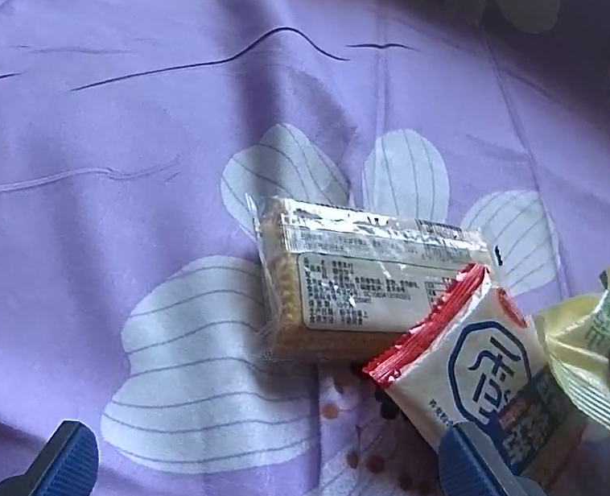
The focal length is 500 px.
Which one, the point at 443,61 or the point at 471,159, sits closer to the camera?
the point at 471,159

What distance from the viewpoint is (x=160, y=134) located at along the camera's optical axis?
205 mm

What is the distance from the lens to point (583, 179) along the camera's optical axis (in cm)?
30.5

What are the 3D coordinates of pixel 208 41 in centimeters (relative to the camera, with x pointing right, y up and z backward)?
(-5.1, 11.5, -25.4)

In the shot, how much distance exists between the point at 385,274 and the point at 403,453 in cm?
6.4

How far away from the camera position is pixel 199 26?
0.853 feet

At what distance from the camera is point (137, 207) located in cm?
18.0

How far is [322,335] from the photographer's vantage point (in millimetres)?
160

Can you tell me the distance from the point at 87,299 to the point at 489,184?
212 mm

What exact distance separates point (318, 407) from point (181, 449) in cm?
4.7

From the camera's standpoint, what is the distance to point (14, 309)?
0.142 metres

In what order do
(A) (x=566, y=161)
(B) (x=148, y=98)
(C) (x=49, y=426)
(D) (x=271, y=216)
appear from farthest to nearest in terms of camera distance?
1. (A) (x=566, y=161)
2. (B) (x=148, y=98)
3. (D) (x=271, y=216)
4. (C) (x=49, y=426)

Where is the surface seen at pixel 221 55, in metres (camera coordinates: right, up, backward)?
(-0.043, 0.104, -0.249)

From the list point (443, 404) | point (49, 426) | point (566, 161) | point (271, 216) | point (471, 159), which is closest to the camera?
point (49, 426)

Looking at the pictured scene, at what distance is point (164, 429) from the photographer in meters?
0.138

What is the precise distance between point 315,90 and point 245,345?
13.2 cm

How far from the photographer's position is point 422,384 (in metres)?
0.152

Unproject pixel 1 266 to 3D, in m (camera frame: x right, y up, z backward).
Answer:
(-0.104, -0.004, -0.148)

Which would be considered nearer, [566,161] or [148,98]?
[148,98]

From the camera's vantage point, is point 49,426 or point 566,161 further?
point 566,161

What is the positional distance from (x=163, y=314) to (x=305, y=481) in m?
0.072

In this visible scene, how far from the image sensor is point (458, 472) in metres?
0.098

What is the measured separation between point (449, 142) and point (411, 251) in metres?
0.110
